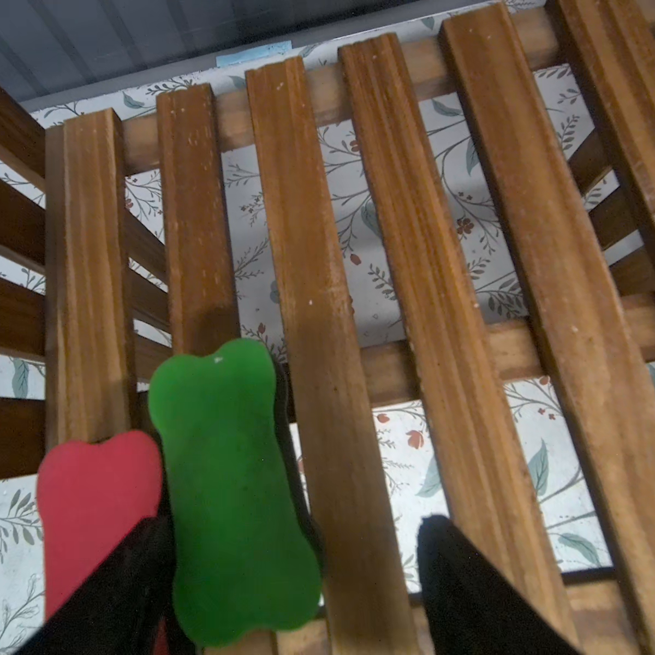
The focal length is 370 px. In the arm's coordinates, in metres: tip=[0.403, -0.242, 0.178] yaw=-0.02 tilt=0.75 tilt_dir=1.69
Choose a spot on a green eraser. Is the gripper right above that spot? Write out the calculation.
Green eraser: at (246, 583)
Going straight down, the gripper lands at: (288, 535)
Offset right in the picture: about -0.011 m
Offset up in the picture: about -0.011 m
Picture right, in the arm's axes = (cos(yaw), sin(yaw)) = (cos(-0.02), sin(-0.02)) = (1.000, -0.020)
Picture up, in the arm's axes = (-sin(yaw), cos(yaw)) = (0.020, 1.000)
Move = offset right * picture right + offset up * picture up = -0.011 * (1.000, -0.020) + (-0.011) * (0.020, 1.000) = (-0.011, -0.011) m
New position = tip + move = (0.403, -0.242) + (-0.011, -0.011) = (0.392, -0.253) m
Length of the move = sqrt((-0.011)^2 + (-0.011)^2) = 0.016 m
Lined up (within 0.02 m)? 0.016 < 0.02, so yes
